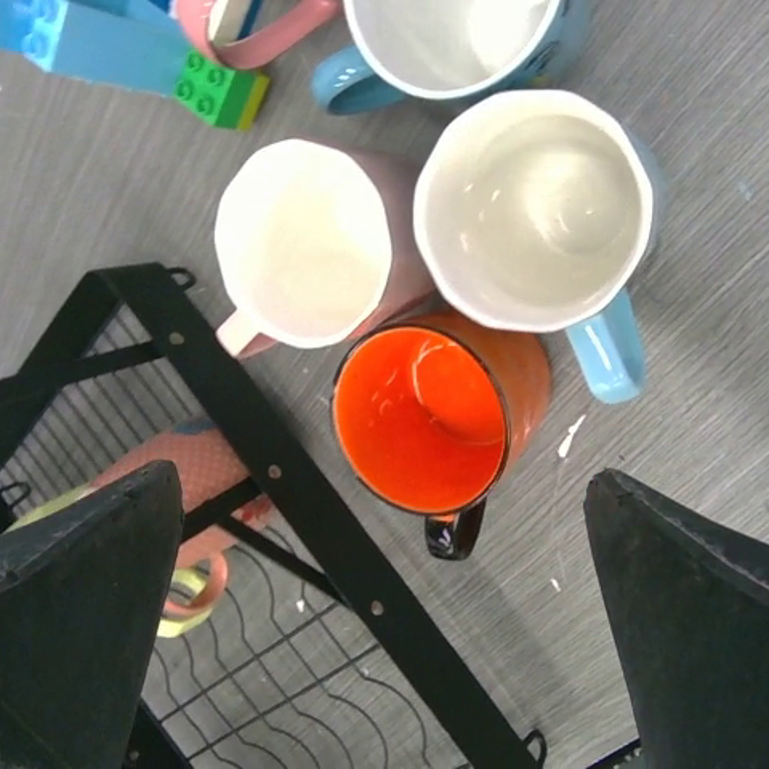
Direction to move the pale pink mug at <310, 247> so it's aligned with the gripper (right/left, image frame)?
Right.
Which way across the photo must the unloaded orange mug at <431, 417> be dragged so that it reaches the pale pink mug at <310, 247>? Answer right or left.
Left.
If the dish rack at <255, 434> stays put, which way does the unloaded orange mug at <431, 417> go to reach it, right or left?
Left.
